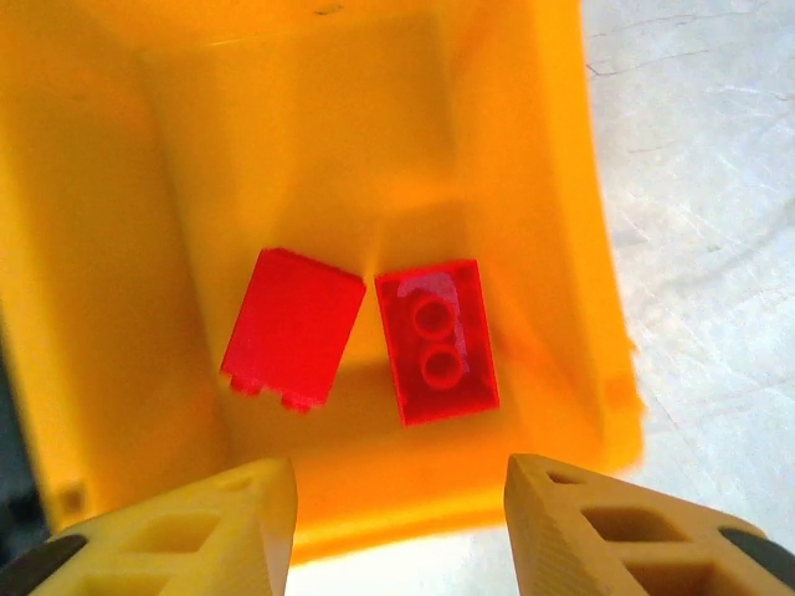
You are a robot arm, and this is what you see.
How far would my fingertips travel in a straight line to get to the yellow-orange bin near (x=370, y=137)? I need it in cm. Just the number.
11.6

